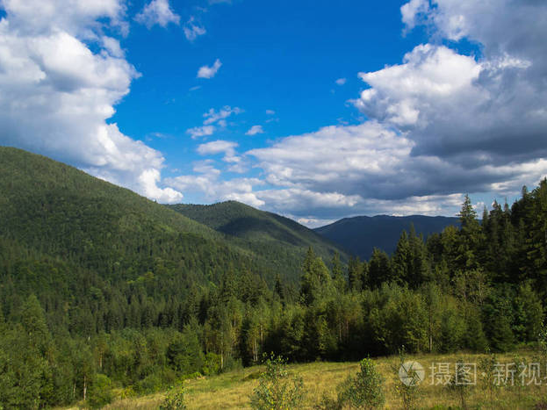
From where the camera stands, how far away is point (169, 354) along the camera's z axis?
63495 mm

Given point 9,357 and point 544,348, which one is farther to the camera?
point 9,357

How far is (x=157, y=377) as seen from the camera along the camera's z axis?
52966 millimetres

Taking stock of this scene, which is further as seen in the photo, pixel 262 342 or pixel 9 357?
pixel 262 342

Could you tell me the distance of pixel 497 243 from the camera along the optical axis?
64244mm

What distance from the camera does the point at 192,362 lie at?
206 ft

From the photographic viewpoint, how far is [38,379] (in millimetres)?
47036

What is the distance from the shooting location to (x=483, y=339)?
39.6 meters

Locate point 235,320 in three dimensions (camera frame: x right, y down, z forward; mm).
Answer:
(-8839, 27528, 75687)

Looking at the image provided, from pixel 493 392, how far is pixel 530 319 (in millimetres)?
32575

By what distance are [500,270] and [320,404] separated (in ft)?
168

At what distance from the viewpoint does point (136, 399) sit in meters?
39.4

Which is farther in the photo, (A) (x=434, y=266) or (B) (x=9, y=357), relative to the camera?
(A) (x=434, y=266)

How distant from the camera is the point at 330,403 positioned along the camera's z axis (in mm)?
17552

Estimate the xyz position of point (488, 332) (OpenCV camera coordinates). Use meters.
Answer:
(29.44, 17.44, 42.32)

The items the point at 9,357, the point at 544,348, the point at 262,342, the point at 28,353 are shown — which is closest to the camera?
the point at 544,348

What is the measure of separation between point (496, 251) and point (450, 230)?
1051 cm

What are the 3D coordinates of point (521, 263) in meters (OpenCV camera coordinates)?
(38.27, 9.09, 47.46)

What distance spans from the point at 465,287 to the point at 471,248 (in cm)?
992

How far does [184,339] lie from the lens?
209ft

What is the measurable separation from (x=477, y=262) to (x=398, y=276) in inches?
650

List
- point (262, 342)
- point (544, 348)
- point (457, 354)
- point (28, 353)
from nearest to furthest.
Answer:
point (544, 348), point (457, 354), point (28, 353), point (262, 342)

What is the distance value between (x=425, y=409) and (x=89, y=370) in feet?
210
